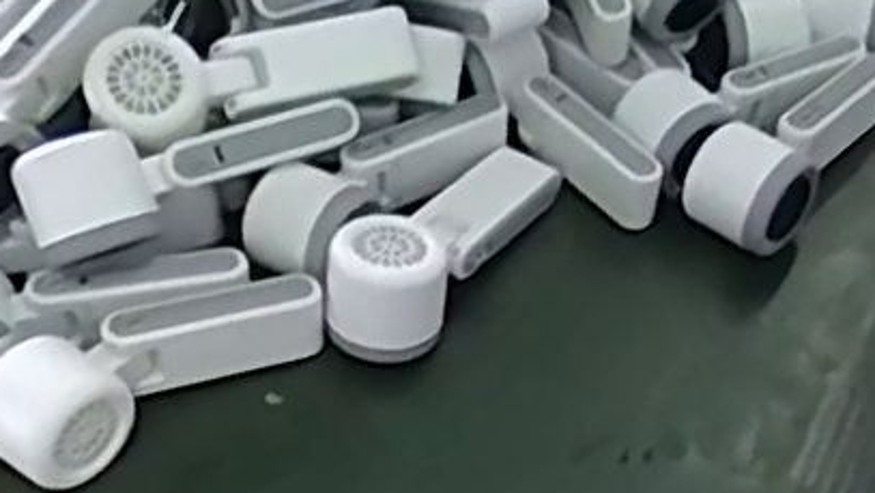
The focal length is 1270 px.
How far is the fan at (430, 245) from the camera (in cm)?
66.4
